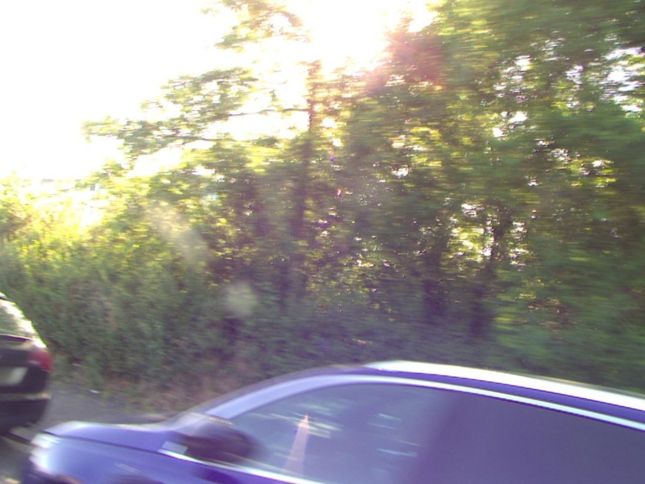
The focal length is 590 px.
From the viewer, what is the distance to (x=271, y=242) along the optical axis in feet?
24.2

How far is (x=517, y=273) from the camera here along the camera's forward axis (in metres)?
5.98

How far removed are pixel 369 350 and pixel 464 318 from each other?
127 centimetres

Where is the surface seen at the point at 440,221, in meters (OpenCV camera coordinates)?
(1.27, -0.20, 6.48)

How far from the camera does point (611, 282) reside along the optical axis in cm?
533

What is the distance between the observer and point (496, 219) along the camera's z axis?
20.8 feet

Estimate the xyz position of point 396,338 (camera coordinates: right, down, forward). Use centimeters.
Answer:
(78, 98, 624)

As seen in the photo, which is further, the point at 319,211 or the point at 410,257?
the point at 319,211

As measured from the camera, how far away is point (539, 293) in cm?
545

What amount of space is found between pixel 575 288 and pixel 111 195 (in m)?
6.23

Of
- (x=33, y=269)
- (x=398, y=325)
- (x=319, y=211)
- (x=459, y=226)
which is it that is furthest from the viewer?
(x=33, y=269)

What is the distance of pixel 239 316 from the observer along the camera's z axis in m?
7.23

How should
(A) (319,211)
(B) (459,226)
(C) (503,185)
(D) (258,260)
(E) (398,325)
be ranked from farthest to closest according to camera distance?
(D) (258,260) → (A) (319,211) → (E) (398,325) → (B) (459,226) → (C) (503,185)

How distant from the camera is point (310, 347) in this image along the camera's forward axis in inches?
261

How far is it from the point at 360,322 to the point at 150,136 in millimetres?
3712

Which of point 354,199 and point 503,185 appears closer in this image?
point 503,185

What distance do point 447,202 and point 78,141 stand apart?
4529 millimetres

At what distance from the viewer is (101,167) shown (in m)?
9.06

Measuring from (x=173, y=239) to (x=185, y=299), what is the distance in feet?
4.36

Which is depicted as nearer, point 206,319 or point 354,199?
point 354,199

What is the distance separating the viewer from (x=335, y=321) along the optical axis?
22.1 feet

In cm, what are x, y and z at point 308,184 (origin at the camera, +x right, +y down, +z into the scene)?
(-16, -60, 666)

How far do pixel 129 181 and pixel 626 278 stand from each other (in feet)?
21.2
